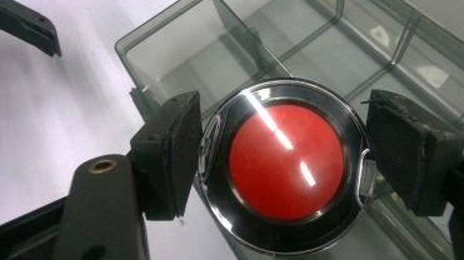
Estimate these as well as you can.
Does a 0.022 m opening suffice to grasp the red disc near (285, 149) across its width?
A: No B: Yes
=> A
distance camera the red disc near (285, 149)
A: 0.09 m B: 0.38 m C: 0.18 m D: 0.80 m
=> A
